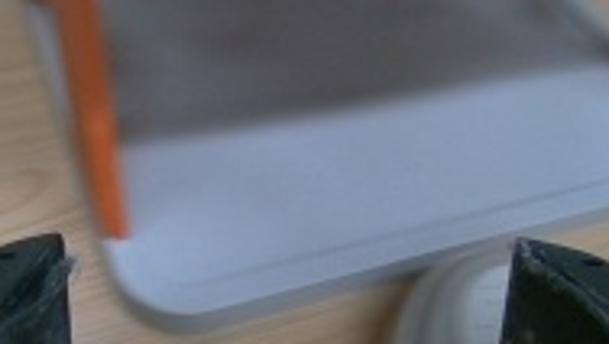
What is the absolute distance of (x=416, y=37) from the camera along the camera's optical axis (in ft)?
0.980

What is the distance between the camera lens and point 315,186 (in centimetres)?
23.4

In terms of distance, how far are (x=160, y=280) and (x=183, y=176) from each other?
41mm

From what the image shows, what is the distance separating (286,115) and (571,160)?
0.351 feet

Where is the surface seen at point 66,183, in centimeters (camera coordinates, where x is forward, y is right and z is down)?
(21.9, -7.7, 0.3)

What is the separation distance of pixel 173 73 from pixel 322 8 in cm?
7.7

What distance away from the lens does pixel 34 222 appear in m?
0.207

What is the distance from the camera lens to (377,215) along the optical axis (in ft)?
0.764

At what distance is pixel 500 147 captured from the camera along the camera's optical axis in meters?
0.268

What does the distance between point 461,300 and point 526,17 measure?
0.179 m

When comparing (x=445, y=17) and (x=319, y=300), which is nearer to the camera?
(x=319, y=300)

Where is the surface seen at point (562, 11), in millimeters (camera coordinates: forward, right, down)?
(335, 112, -70)

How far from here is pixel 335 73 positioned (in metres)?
0.273

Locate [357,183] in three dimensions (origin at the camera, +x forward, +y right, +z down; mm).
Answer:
(240, 17, 4)

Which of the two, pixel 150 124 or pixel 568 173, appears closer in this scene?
pixel 150 124

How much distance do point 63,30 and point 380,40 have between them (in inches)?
5.60

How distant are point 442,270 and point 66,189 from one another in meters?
0.118

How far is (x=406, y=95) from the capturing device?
0.902 ft

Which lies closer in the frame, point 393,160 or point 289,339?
point 289,339

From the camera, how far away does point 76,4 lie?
0.585 feet

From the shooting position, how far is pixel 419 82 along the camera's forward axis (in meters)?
0.281

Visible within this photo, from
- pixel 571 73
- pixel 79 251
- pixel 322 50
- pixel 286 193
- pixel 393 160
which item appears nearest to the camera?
pixel 79 251

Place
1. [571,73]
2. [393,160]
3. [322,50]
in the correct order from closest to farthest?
[393,160] → [322,50] → [571,73]
